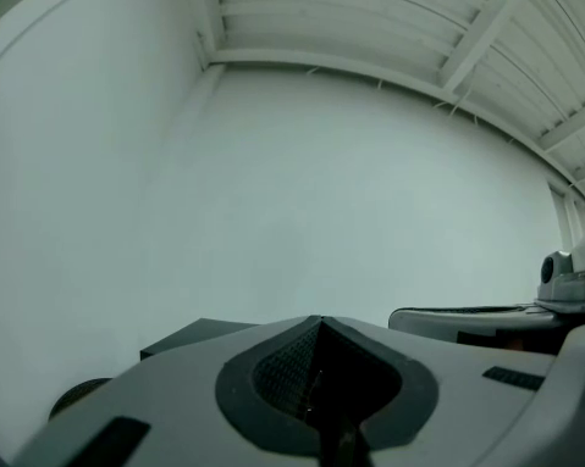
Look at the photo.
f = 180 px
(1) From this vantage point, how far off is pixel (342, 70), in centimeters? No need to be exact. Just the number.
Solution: 109
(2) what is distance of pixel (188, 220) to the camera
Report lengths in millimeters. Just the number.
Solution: 891
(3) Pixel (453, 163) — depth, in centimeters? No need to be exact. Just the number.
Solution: 104
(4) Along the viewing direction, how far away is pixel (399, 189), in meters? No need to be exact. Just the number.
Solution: 0.99
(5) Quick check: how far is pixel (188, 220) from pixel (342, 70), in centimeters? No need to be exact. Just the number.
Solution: 149
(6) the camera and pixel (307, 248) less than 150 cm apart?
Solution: yes
